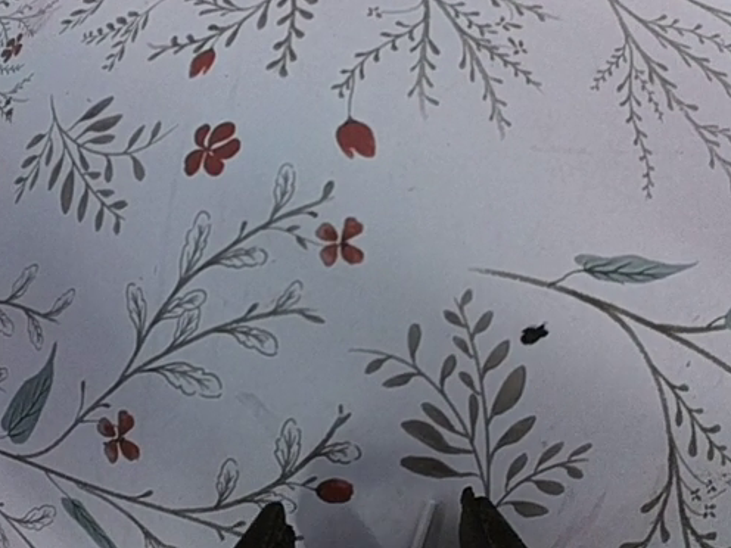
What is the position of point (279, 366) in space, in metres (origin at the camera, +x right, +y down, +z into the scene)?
(-0.019, 0.021, 0.110)

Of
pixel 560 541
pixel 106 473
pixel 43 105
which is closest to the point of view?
pixel 560 541

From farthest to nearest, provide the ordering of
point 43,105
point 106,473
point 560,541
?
1. point 43,105
2. point 106,473
3. point 560,541

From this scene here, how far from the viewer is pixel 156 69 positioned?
0.137 metres

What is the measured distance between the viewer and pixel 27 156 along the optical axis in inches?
5.57

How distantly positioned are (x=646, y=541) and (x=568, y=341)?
4.9cm

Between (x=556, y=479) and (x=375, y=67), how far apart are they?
0.354 ft

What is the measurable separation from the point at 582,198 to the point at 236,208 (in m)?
0.083

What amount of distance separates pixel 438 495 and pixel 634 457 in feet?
0.141

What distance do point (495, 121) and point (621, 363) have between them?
63 millimetres

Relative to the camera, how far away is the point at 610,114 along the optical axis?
109mm

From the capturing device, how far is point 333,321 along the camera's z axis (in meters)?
0.110

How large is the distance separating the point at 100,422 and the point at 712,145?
0.172 metres

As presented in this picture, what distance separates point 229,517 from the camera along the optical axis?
0.104 metres

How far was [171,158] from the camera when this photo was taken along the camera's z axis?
12.8 cm

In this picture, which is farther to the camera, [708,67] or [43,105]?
[43,105]

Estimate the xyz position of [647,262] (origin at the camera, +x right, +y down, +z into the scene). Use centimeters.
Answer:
(6.3, -0.2, 10.0)

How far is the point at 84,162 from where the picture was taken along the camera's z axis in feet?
0.442

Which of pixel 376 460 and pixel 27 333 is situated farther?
pixel 27 333

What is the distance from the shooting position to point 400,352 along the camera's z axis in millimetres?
106

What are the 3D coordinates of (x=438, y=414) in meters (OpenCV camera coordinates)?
(0.015, 0.029, 0.102)

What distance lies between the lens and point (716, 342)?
0.306 ft
